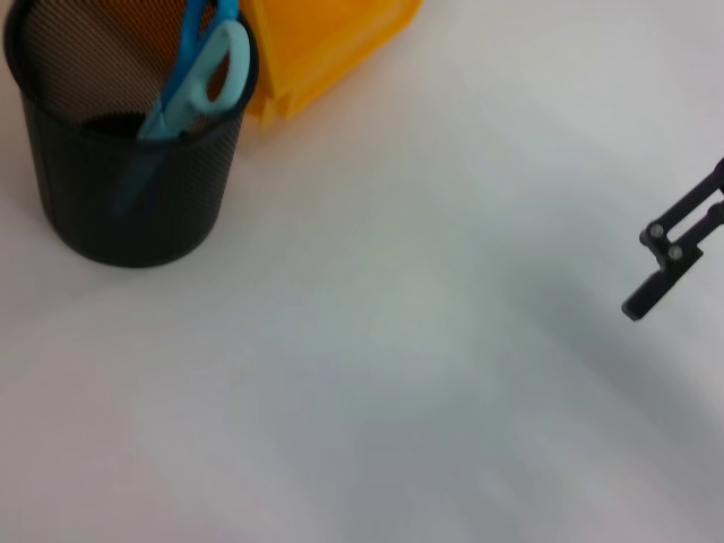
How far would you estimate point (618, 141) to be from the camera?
0.43 metres

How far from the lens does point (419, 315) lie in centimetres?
34.2

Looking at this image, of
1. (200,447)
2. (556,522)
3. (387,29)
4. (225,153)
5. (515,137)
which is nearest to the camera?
(225,153)

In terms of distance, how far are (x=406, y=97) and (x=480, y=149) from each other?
0.170 ft

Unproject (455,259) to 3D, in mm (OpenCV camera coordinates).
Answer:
(53, -8, 362)

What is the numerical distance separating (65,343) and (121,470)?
5.8cm

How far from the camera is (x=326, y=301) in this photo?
33.0 centimetres

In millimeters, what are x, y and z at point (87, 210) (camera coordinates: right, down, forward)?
(-103, -25, 268)

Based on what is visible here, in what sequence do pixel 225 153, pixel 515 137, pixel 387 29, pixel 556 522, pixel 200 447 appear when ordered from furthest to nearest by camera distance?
pixel 515 137
pixel 387 29
pixel 556 522
pixel 200 447
pixel 225 153

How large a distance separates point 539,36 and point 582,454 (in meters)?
0.27

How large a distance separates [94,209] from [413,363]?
15.9 cm

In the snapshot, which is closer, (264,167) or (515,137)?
(264,167)

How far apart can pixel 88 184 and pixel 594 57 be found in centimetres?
34.8

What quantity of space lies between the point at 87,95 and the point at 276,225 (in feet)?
0.33

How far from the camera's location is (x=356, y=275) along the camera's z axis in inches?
13.43

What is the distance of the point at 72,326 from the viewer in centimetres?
29.1

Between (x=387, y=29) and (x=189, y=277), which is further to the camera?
(x=387, y=29)

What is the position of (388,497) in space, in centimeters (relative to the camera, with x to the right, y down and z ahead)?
(1.5, 9.7, 30.2)

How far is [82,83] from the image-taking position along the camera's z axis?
0.963 feet

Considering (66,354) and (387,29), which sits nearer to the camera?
(66,354)

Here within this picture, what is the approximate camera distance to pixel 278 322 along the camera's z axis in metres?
0.32

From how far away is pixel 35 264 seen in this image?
0.30 meters

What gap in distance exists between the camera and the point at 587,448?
34.1 cm
